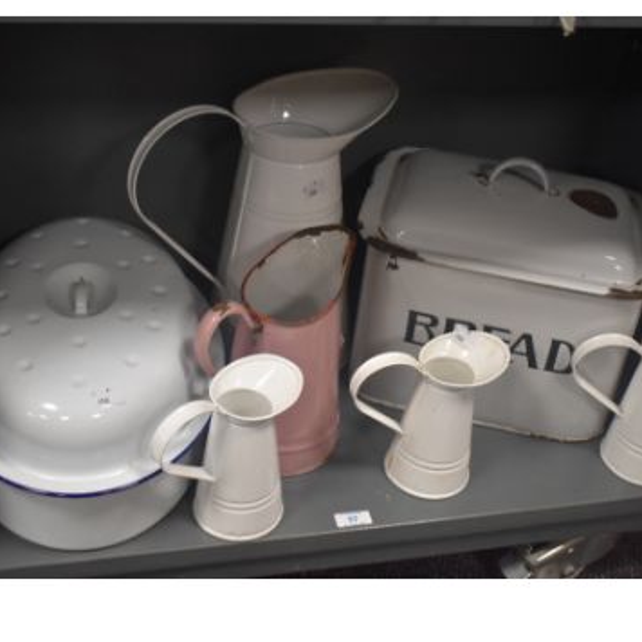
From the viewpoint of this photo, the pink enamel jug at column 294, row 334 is 4 feet away.
